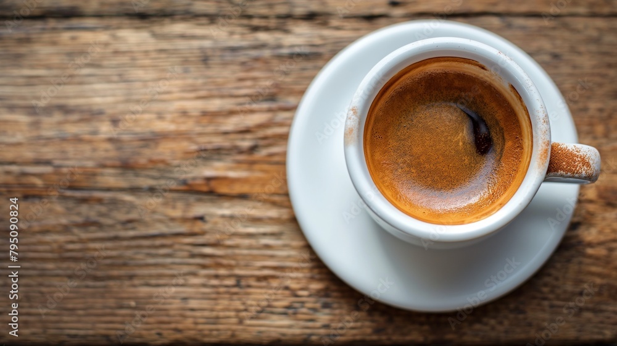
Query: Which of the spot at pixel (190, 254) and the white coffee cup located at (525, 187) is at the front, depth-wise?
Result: The white coffee cup located at (525, 187), by the look of it.
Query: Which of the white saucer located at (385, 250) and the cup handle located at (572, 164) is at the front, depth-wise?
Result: The cup handle, by the look of it.
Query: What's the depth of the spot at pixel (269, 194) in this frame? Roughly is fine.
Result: Looks like 31cm.
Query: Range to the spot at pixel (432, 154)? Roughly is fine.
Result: 26cm, roughly.
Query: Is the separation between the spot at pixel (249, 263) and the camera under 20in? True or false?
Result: true
